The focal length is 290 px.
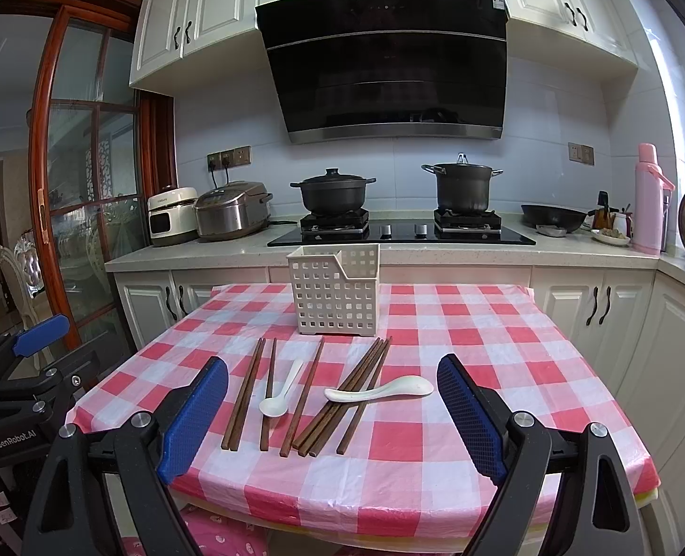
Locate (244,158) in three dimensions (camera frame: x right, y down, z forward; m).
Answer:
(-0.482, -0.594, 1.298)

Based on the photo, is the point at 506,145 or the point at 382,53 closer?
the point at 382,53

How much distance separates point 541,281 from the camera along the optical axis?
0.684 m

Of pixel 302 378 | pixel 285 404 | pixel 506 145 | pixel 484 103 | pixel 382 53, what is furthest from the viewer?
pixel 506 145

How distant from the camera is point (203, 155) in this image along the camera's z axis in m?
1.331

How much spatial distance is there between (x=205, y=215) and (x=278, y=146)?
51.3cm

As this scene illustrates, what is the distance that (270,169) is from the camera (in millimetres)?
1303

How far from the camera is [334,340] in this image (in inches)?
19.62

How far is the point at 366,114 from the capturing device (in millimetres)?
1033

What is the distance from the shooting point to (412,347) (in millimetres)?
456

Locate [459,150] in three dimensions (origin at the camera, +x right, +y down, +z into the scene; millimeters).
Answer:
(520, -565, 1131)

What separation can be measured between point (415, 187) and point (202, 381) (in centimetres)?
126.7

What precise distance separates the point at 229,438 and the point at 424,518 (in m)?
0.227

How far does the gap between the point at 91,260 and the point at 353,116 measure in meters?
1.367

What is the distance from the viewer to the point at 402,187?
1232mm

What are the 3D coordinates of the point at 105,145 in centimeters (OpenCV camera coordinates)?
(-118.9, -68.1, 99.0)

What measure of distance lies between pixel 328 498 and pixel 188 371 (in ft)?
1.043

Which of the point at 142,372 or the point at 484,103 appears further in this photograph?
the point at 484,103

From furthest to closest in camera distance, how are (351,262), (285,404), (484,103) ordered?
1. (484,103)
2. (351,262)
3. (285,404)

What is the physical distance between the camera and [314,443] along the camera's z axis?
27.7 centimetres

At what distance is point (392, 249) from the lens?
71.6 centimetres

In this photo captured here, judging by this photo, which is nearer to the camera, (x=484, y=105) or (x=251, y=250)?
(x=251, y=250)

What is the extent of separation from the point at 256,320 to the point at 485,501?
530mm
